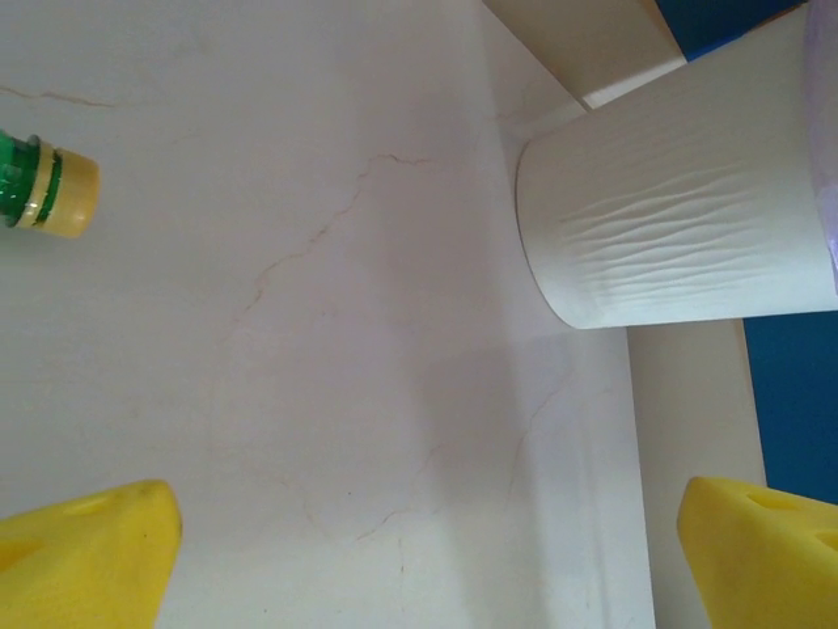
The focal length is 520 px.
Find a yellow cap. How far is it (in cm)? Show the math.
Pixel: (73, 209)
Edge pixels: (62, 235), (81, 156)
Apparent size = √((81 − 62)² + (235 − 156)²) = 81 px
Real size ≈ 2.8 cm
Distance = focal length × real size / apparent size = 520 × 2.8 / 81 = 18.0 cm
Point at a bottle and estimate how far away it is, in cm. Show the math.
Pixel: (47, 184)
Edge pixels: (37, 228), (52, 147)
Apparent size = √((52 − 37)² + (228 − 147)²) = 82 px
Real size ≈ 2.8 cm
Distance = focal length × real size / apparent size = 520 × 2.8 / 82 = 17.8 cm
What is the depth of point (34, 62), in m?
0.208
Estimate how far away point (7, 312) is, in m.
0.188
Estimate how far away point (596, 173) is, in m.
0.444
